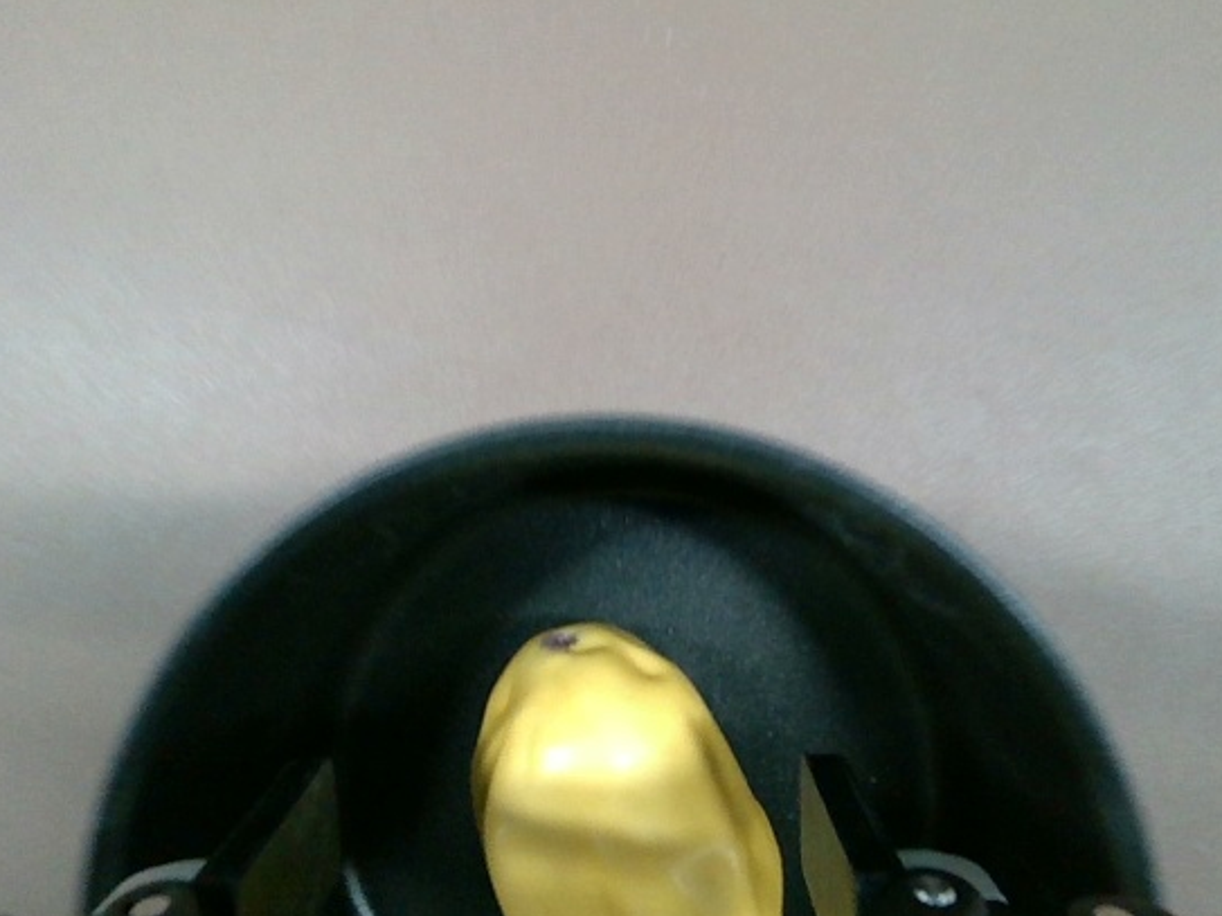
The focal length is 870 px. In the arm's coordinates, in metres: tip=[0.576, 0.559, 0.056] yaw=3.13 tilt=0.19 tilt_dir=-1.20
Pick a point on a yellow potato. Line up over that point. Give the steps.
Yellow potato: at (622, 820)
Going straight down, the gripper lands at: (573, 770)
Error right in the picture ≈ 0.009 m
Error up in the picture ≈ -0.010 m
Picture right, in the arm's axes = (cos(yaw), sin(yaw)) = (cos(3.13), sin(3.13)) = (-1.000, 0.012)
Picture up, in the arm's axes = (-sin(yaw), cos(yaw)) = (-0.012, -1.000)
Move = error right × picture right + error up × picture up = 0.009 × (-1.000, 0.012) + (-0.010) × (-0.012, -1.000) = (-0.009, 0.010) m
Goal = tip + move = (0.576, 0.559) + (-0.009, 0.010) = (0.567, 0.569) m
Length of the move = √((-0.009)² + 0.010²) = 0.013 m
Already lined up (within 0.02 m)? 0.013 < 0.02, so yes
